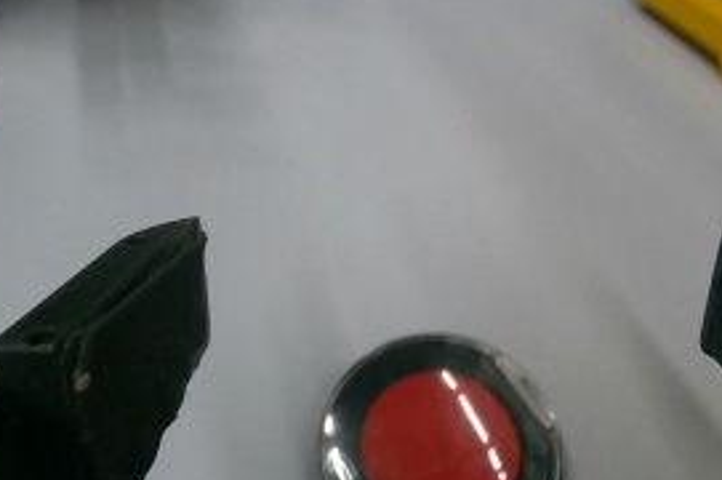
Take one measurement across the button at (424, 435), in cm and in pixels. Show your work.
Actual size ≈ 6.0 cm
Edge pixels: (323, 435), (555, 435)
Apparent size = 555 − 323 = 232 px
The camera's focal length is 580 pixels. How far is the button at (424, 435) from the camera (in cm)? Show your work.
Depth = focal length × actual size ÷ apparent size = 580 × 6.0 ÷ 232 = 15.0 cm
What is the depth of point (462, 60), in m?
0.272
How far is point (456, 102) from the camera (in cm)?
25.0
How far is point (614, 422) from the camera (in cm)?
15.8
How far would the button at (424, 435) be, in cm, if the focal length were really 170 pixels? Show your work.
Depth = focal length × actual size ÷ apparent size = 170 × 6.0 ÷ 232 = 4.4 cm
